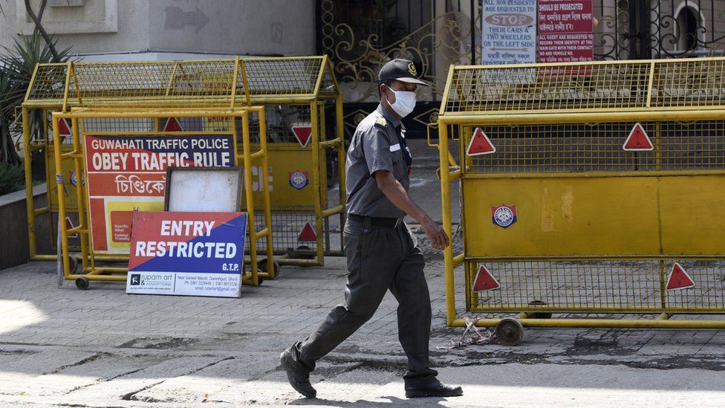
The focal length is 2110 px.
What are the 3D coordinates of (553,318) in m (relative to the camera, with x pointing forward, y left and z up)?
(15.03, -1.36, -0.81)

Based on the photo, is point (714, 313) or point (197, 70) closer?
point (714, 313)

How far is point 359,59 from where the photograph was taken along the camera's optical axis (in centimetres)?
2873

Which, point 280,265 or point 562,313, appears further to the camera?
point 280,265

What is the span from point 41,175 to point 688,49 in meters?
8.68

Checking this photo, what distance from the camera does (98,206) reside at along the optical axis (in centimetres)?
1962

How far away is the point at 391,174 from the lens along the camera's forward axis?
36.6ft

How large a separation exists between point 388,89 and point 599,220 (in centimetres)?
277

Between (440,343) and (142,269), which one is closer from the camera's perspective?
(440,343)

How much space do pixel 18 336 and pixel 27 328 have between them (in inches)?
19.4

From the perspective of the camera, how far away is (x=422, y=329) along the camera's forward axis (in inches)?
453

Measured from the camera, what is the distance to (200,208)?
19078 mm

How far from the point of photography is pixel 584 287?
14.4 meters

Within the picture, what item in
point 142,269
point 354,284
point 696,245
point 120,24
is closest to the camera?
point 354,284

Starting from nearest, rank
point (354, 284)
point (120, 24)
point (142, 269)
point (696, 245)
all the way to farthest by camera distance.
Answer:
point (354, 284) < point (696, 245) < point (142, 269) < point (120, 24)

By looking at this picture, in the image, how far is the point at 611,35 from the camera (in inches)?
1067

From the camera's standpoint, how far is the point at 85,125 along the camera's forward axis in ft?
70.7

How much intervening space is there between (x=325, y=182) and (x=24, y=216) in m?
3.43

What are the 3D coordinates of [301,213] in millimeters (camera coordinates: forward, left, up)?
(21031, 610, -96)

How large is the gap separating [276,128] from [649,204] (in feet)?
29.7

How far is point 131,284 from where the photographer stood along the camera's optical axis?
741 inches

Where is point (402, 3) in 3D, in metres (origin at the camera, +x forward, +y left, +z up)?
(34.50, -0.66, 3.27)

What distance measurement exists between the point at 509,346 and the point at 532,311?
48 cm
